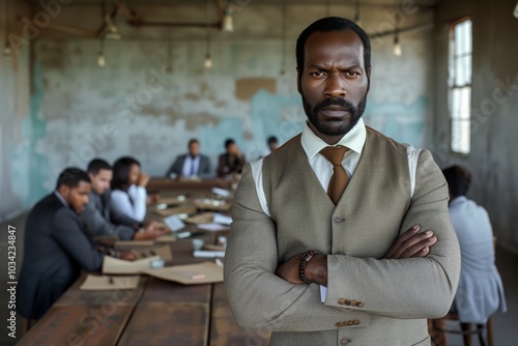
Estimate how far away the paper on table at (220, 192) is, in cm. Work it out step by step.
Edge pixels: (211, 189), (231, 194)
True size ≈ 22.0 cm
Size in the image = √((231 − 211)² + (194 − 189)²) = 21 px
Focal length ≈ 620 px
Depth = focal length × true size / size in the image = 620 × 22.0 / 21 = 649.5 cm
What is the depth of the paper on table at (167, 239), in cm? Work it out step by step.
Edge pixels: (155, 239), (176, 238)
True size ≈ 14.1 cm
Size in the image = √((176 − 155)² + (239 − 238)²) = 21 px
Depth = focal length × true size / size in the image = 620 × 14.1 / 21 = 416.3 cm
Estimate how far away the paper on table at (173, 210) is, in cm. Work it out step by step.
Edge pixels: (155, 212), (196, 208)
True size ≈ 36.0 cm
Size in the image = √((196 − 155)² + (212 − 208)²) = 41 px
Depth = focal length × true size / size in the image = 620 × 36.0 / 41 = 544.4 cm
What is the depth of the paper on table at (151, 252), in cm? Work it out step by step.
Edge pixels: (137, 255), (171, 252)
True size ≈ 20.5 cm
Size in the image = √((171 − 137)² + (255 − 252)²) = 34 px
Depth = focal length × true size / size in the image = 620 × 20.5 / 34 = 373.8 cm
